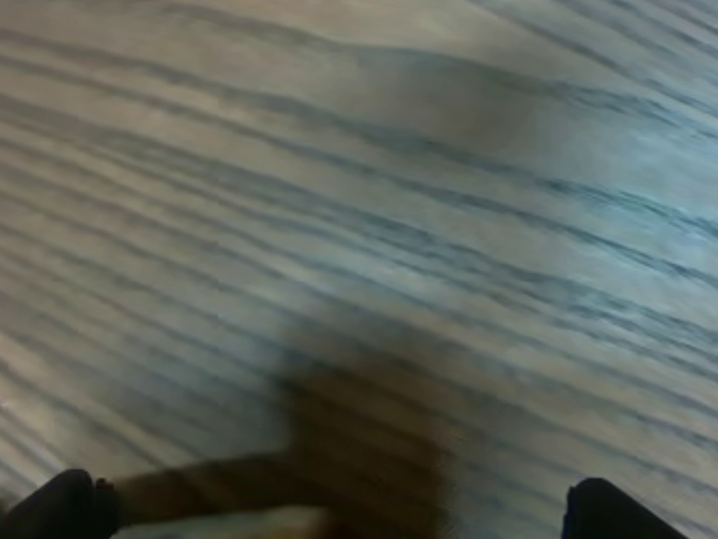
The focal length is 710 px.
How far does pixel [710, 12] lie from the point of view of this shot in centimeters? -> 14.1
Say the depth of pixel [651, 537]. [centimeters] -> 7.4
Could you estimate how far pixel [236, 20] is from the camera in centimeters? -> 15.9
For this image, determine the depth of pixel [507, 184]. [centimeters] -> 15.1
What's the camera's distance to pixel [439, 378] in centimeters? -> 15.7
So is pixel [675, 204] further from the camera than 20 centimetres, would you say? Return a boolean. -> false
